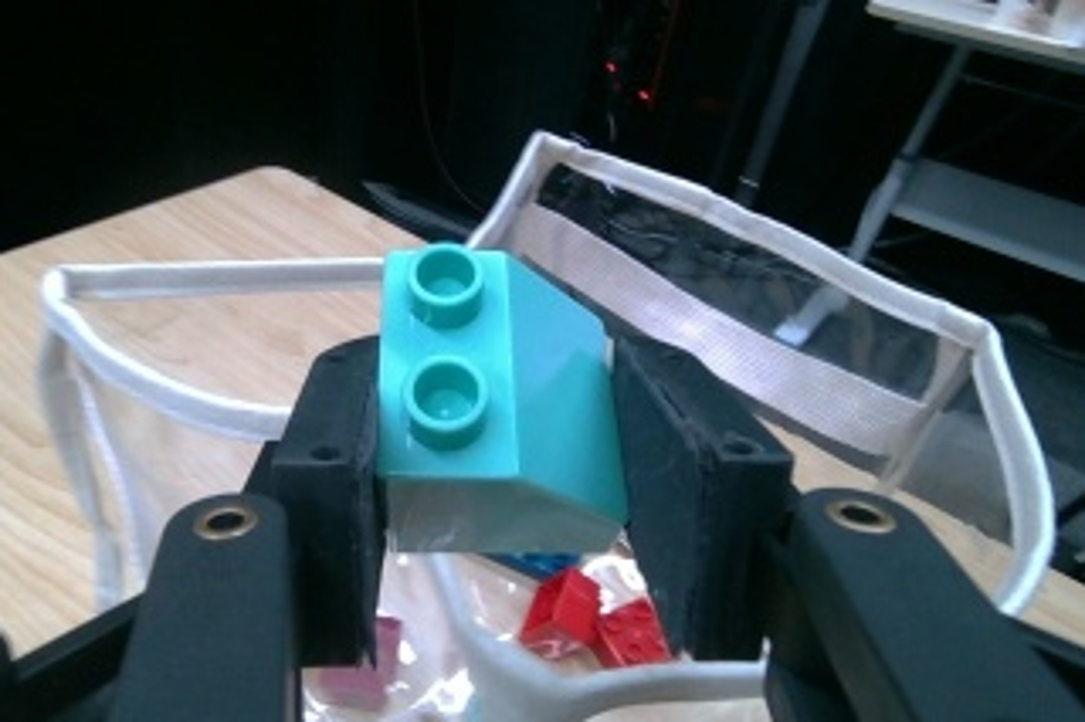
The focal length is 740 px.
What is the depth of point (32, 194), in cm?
136.4
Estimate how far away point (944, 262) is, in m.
1.900
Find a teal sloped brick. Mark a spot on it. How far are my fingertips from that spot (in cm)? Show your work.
Where the fingertips would meet: at (498, 385), depth ≈ 11.2 cm
Teal sloped brick: at (496, 401), depth ≈ 9.0 cm
Forward = object depth − fingertip depth = 9.0 − 11.2 = -2.2 cm
Right of the fingertips ≈ -0.2 cm
Down from the fingertips ≈ 0.1 cm
Distance = √(forward² + right² + down²) = √((-2.2)² + (-0.2)² + 0.1²) = 2.2 cm
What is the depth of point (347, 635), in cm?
7.7
